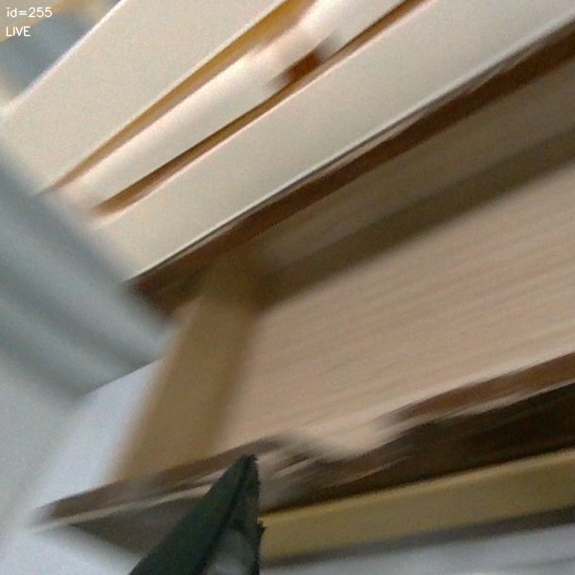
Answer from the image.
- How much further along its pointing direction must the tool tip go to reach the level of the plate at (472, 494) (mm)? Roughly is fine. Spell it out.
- Fifty-five millimetres
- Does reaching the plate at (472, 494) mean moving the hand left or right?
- Right
